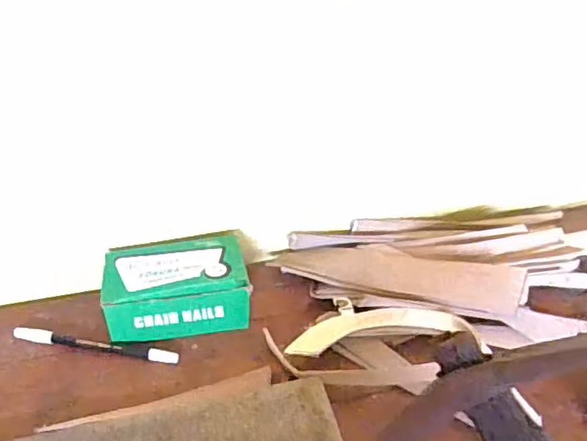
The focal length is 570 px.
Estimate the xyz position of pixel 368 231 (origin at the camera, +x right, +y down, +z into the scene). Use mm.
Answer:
(68, 12, 554)

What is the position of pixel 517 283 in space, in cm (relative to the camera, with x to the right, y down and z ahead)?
(17.0, 5.1, 47.0)

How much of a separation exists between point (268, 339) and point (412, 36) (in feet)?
1.41

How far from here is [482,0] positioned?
2.257ft

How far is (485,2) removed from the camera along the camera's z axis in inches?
27.08

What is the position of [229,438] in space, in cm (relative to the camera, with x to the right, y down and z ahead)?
(-4.5, 15.3, 38.5)

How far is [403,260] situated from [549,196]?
30.5 centimetres

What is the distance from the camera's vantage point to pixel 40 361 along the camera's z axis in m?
0.44

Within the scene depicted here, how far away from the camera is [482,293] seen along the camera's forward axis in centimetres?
46.9

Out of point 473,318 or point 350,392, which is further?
point 473,318

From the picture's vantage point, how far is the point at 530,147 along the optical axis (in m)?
0.73

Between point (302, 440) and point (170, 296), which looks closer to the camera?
point (302, 440)

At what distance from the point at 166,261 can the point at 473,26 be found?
0.46 meters

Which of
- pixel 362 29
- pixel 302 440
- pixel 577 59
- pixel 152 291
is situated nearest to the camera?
pixel 302 440

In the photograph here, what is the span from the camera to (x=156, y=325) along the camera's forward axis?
453 mm

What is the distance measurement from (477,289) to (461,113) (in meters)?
0.33

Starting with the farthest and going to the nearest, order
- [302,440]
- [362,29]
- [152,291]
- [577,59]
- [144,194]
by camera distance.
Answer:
1. [144,194]
2. [362,29]
3. [577,59]
4. [152,291]
5. [302,440]

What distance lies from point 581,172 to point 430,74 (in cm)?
20.4

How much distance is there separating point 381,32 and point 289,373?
1.486 feet

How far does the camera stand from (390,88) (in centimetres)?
75.2

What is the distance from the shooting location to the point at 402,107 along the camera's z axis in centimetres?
75.4

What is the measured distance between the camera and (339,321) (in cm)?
46.4

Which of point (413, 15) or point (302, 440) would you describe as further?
point (413, 15)
